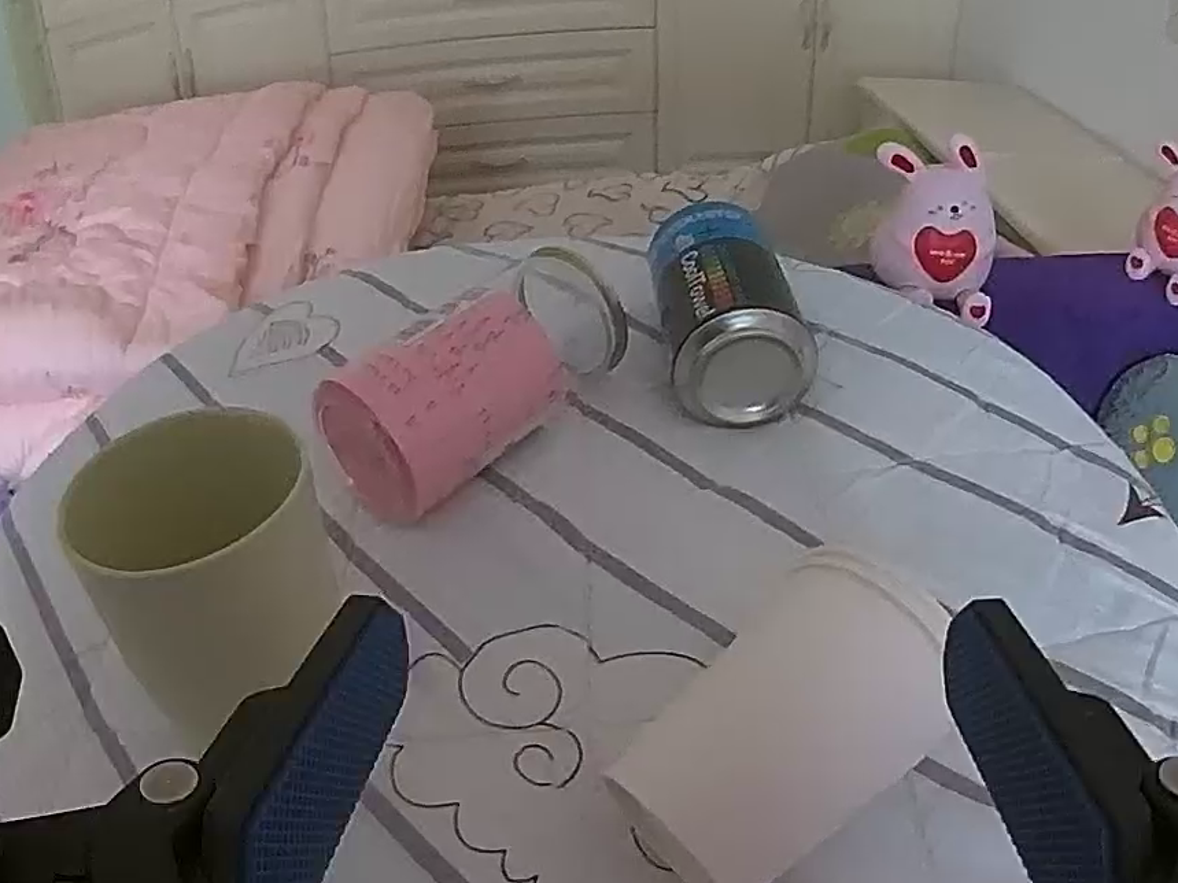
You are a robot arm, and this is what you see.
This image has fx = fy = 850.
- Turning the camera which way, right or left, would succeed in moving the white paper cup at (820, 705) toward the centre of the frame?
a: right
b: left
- a
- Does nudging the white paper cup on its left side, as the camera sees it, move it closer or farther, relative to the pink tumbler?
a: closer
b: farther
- b
